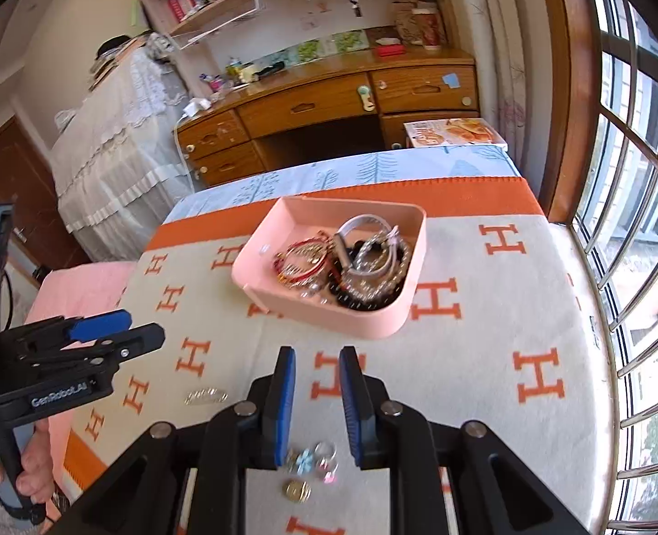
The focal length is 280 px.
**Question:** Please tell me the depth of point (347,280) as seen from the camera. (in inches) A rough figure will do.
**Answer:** 10in

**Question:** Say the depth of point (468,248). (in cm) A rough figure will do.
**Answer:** 27cm

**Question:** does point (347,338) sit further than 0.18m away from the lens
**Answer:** Yes

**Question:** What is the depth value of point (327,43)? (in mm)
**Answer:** 1033mm

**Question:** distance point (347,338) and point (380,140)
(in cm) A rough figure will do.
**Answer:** 105cm

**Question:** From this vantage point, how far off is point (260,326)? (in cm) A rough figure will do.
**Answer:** 28cm

